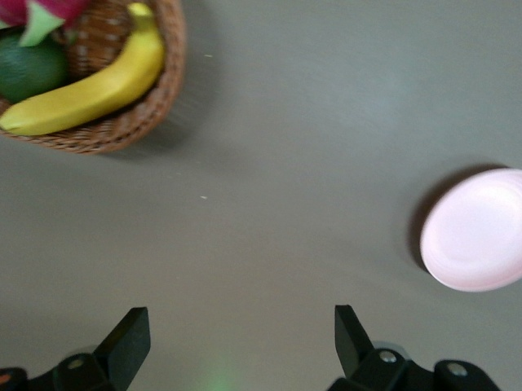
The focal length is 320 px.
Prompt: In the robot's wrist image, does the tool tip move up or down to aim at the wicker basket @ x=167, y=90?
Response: up

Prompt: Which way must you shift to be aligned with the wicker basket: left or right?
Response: left

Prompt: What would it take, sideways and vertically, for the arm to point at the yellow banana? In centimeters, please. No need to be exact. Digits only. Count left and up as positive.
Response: [17, 15]

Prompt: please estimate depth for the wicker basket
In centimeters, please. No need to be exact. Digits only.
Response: 33

